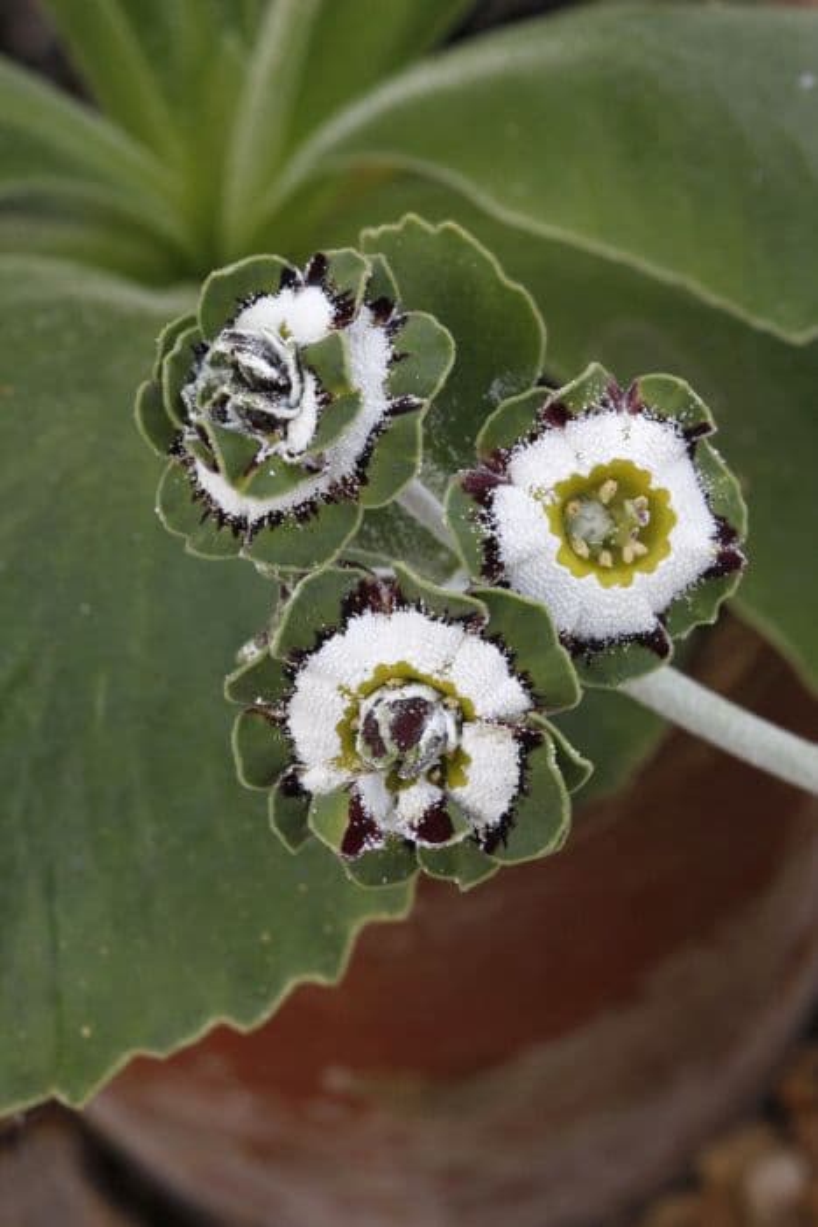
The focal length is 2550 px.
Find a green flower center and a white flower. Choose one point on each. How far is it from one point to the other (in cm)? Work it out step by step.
Green flower center: at (610, 523), depth ≈ 19.5 cm
White flower: at (605, 512), depth ≈ 19.6 cm
Offset in the image plane ≈ 0.1 cm
Depth offset = 19.6 - 19.5 = 0.1 cm
Total distance = sqrt(offset in the image plane^2 + depth offset^2) = sqrt(0.1^2 + 0.1^2) = 0.1 cm
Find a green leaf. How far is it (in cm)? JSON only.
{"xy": [472, 326], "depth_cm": 22.5}
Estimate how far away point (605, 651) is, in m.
0.197
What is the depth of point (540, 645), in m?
0.189
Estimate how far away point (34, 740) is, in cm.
26.0
